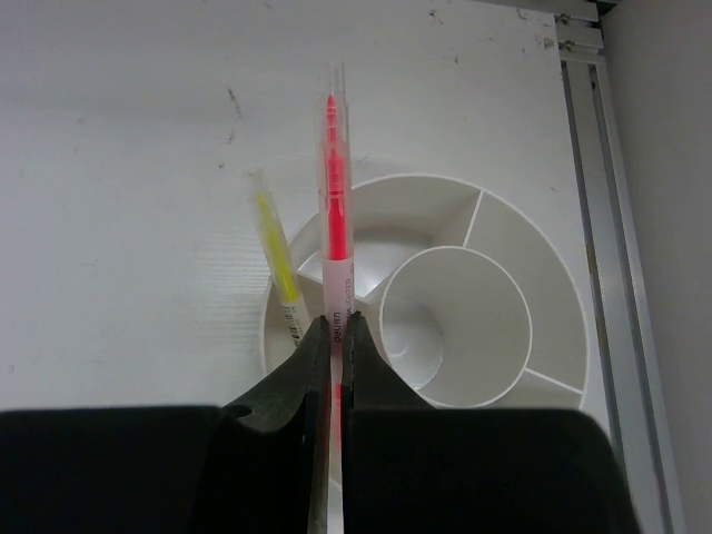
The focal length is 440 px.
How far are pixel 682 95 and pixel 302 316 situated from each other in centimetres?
36.6

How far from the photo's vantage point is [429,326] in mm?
241

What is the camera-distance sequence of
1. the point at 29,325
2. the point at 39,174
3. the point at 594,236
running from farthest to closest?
the point at 594,236 > the point at 39,174 > the point at 29,325

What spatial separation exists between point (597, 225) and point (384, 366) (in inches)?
12.29

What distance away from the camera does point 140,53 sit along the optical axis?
0.299 m

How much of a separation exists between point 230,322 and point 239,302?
1.3 cm

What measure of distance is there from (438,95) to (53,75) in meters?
0.266

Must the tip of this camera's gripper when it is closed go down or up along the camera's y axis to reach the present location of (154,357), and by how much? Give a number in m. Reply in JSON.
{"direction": "down", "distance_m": 0.031}

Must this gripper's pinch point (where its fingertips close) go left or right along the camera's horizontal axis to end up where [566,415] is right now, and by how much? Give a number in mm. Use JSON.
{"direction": "right", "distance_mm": 21}

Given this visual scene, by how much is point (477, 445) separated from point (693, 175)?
0.403m

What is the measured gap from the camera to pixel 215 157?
290mm

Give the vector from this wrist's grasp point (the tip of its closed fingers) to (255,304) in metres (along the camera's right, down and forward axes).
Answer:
(-0.058, 0.002, 0.121)

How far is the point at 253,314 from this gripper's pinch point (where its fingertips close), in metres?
0.133

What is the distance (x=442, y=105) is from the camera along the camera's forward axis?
334 millimetres

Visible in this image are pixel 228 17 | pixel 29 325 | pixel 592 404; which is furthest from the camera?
pixel 228 17

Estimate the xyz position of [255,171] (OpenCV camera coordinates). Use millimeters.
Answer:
(-68, -65, 292)

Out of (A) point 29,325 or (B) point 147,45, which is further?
(B) point 147,45

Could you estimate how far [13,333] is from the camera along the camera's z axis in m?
0.242

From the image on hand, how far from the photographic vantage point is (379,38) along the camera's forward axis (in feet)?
1.114

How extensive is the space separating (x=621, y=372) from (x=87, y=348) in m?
0.353

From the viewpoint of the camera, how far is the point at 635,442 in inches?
11.95

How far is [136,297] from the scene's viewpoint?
25.9cm

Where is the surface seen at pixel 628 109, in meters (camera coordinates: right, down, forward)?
(0.241, -0.143, 0.388)

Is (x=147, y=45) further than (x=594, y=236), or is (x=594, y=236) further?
(x=594, y=236)

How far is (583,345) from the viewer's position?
195 mm

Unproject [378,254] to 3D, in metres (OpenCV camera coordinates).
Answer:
(0.013, -0.010, 0.278)

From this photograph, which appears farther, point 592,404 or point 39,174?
point 592,404
